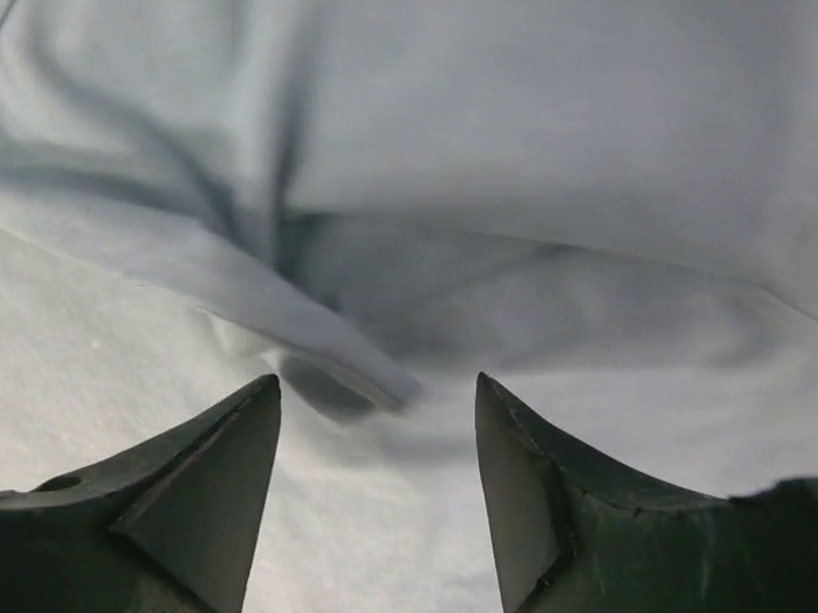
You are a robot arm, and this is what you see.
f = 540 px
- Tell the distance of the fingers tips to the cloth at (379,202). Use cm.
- About 5.1 centimetres.
